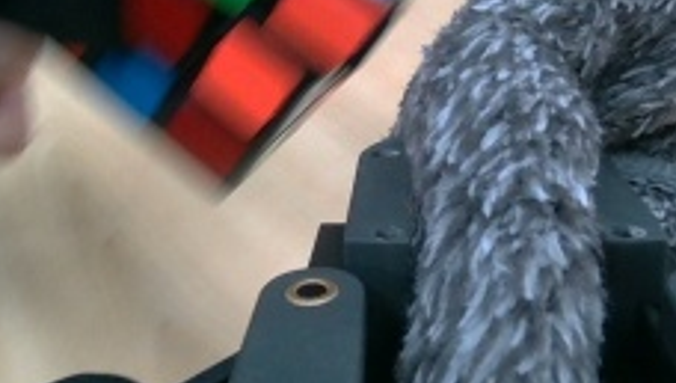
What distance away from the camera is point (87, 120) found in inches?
14.34

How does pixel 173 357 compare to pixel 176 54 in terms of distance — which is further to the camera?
pixel 173 357

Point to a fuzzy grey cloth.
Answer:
(570, 164)

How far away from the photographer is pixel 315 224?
0.27 meters

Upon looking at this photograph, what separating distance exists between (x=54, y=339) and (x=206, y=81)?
160 millimetres

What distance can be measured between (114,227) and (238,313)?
82 mm

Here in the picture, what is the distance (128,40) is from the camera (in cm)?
11.9

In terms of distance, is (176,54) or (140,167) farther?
(140,167)

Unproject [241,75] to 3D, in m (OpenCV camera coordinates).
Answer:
(-0.016, -0.020, 0.114)

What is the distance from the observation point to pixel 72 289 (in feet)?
0.85

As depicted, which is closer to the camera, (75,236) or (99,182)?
(75,236)

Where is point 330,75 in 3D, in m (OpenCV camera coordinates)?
(-0.001, -0.019, 0.108)

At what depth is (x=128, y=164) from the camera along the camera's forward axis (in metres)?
0.32

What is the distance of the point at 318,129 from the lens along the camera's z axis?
1.059ft

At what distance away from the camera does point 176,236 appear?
0.903 ft

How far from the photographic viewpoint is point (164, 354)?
0.744 feet

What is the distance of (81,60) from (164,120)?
1.7 centimetres

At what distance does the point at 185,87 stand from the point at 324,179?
0.17 metres
